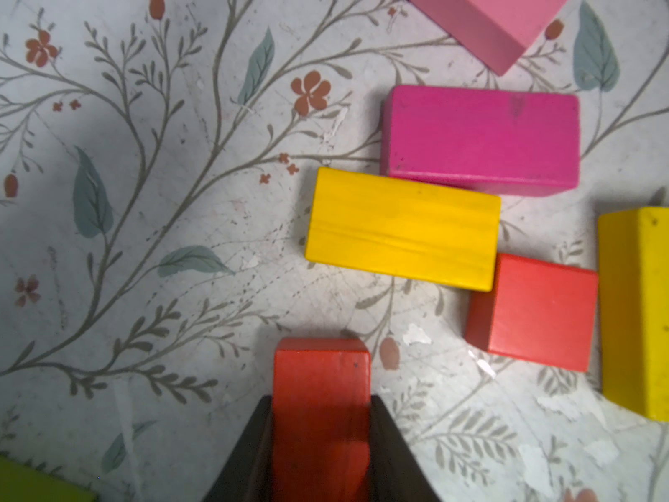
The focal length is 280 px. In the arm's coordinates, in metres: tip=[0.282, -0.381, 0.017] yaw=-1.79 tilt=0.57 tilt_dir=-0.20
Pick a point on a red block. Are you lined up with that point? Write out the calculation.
Red block: at (320, 370)
Spot straight below the gripper: (317, 409)
Offset right in the picture ≈ 0.002 m
Offset up in the picture ≈ 0.016 m
Picture right, in the arm's axes = (cos(yaw), sin(yaw)) = (cos(-1.79), sin(-1.79)) = (-0.217, -0.976)
Picture up, in the arm's axes = (-sin(yaw), cos(yaw)) = (0.976, -0.217)
Move = offset right × picture right + offset up × picture up = 0.002 × (-0.217, -0.976) + 0.016 × (0.976, -0.217) = (0.015, -0.005) m
New position = tip + move = (0.282, -0.381) + (0.015, -0.005) = (0.297, -0.386) m
Length of the move = √(0.015² + (-0.005)²) = 0.016 m
Lined up (within 0.02 m)? 0.016 < 0.02, so yes
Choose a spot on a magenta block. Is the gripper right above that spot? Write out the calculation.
Magenta block: at (481, 139)
Spot straight below the gripper: (317, 409)
Offset right in the picture ≈ 0.052 m
Offset up in the picture ≈ 0.082 m
Picture right, in the arm's axes = (cos(yaw), sin(yaw)) = (cos(-1.79), sin(-1.79)) = (-0.217, -0.976)
Picture up, in the arm's axes = (-sin(yaw), cos(yaw)) = (0.976, -0.217)
Move = offset right × picture right + offset up × picture up = 0.052 × (-0.217, -0.976) + 0.082 × (0.976, -0.217) = (0.069, -0.069) m
New position = tip + move = (0.282, -0.381) + (0.069, -0.069) = (0.351, -0.450) m
Length of the move = √(0.069² + (-0.069)²) = 0.098 m
Lined up (within 0.02 m)? 0.098 ≥ 0.02, so no
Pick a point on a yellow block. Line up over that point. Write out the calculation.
Yellow block: at (402, 227)
Spot straight below the gripper: (317, 409)
Offset right in the picture ≈ 0.026 m
Offset up in the picture ≈ 0.056 m
Picture right, in the arm's axes = (cos(yaw), sin(yaw)) = (cos(-1.79), sin(-1.79)) = (-0.217, -0.976)
Picture up, in the arm's axes = (-sin(yaw), cos(yaw)) = (0.976, -0.217)
Move = offset right × picture right + offset up × picture up = 0.026 × (-0.217, -0.976) + 0.056 × (0.976, -0.217) = (0.049, -0.038) m
New position = tip + move = (0.282, -0.381) + (0.049, -0.038) = (0.331, -0.419) m
Length of the move = √(0.049² + (-0.038)²) = 0.062 m
Lined up before the move (within 0.02 m)? 0.062 ≥ 0.02, so no
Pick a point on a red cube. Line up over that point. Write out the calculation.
Red cube: at (533, 312)
Spot straight below the gripper: (317, 409)
Offset right in the picture ≈ 0.066 m
Offset up in the picture ≈ 0.031 m
Picture right, in the arm's axes = (cos(yaw), sin(yaw)) = (cos(-1.79), sin(-1.79)) = (-0.217, -0.976)
Picture up, in the arm's axes = (-sin(yaw), cos(yaw)) = (0.976, -0.217)
Move = offset right × picture right + offset up × picture up = 0.066 × (-0.217, -0.976) + 0.031 × (0.976, -0.217) = (0.016, -0.071) m
New position = tip + move = (0.282, -0.381) + (0.016, -0.071) = (0.298, -0.452) m
Length of the move = √(0.016² + (-0.071)²) = 0.073 m
Lined up before the move (within 0.02 m)? 0.073 ≥ 0.02, so no
